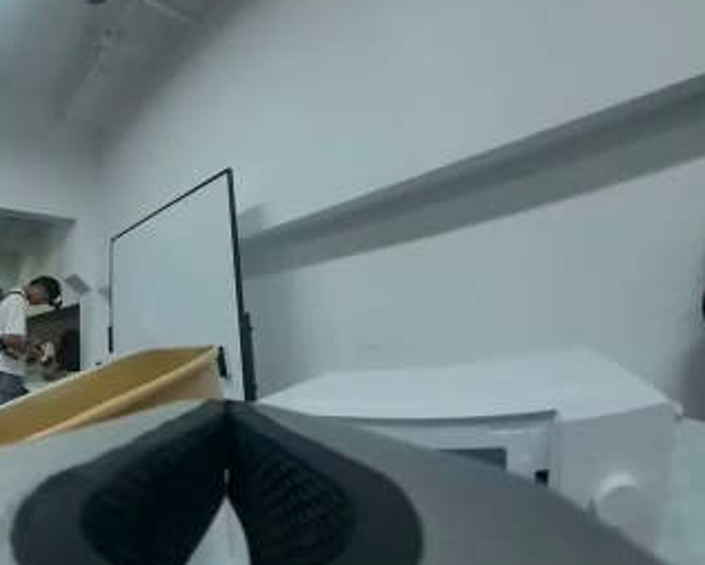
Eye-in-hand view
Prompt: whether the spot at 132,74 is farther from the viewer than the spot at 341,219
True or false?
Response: true

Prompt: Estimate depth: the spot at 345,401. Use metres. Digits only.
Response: 0.44

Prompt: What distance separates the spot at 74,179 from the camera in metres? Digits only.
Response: 2.14

